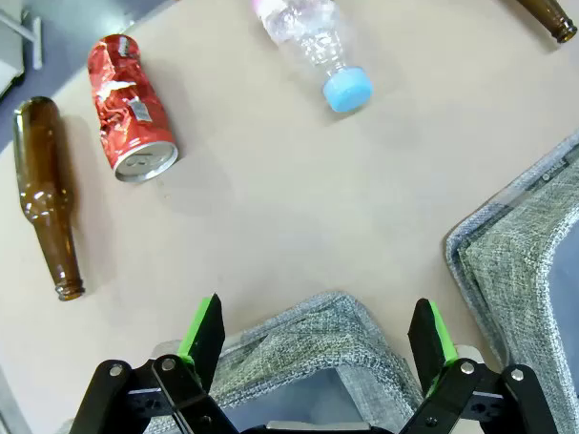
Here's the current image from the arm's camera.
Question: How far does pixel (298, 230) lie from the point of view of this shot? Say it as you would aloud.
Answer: two hundred forty-five millimetres

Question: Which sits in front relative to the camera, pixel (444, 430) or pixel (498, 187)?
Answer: pixel (444, 430)

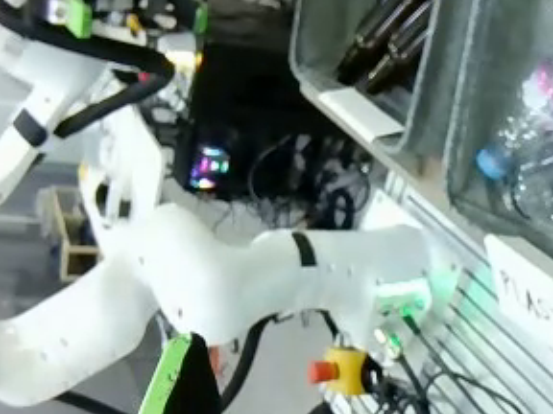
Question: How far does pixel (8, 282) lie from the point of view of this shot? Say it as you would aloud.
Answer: four thousand three hundred ninety-three millimetres

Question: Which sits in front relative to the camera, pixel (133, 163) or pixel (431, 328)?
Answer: pixel (431, 328)

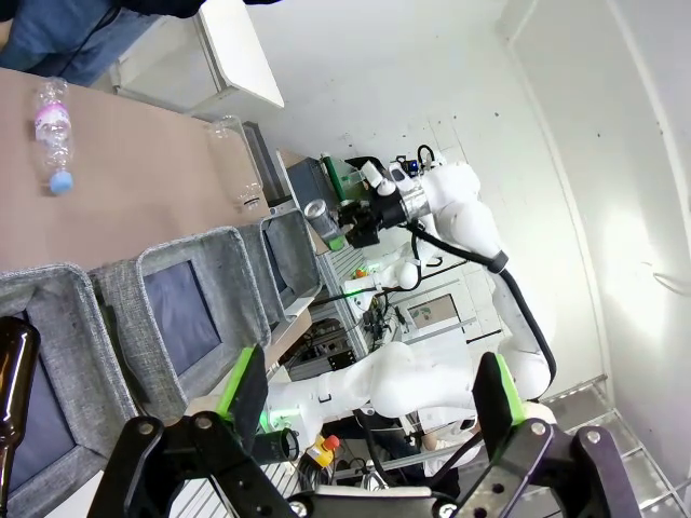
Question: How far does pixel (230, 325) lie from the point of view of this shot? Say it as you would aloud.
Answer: six hundred eighty-two millimetres

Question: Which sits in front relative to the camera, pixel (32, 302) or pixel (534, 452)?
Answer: pixel (534, 452)

